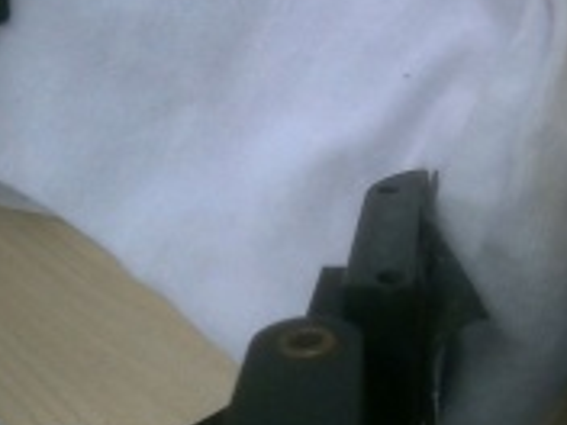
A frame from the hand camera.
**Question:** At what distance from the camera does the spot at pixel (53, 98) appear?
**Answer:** 15.2 centimetres

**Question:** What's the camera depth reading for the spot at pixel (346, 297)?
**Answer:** 6.9 centimetres

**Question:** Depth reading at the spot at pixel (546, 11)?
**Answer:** 8.2 centimetres

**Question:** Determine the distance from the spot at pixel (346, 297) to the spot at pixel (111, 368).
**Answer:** 10.3 centimetres

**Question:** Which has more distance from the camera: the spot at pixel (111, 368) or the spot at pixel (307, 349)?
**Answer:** the spot at pixel (111, 368)

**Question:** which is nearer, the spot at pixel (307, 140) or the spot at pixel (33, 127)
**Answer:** the spot at pixel (307, 140)

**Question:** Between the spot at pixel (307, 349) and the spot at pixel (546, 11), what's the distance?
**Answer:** 5.1 centimetres

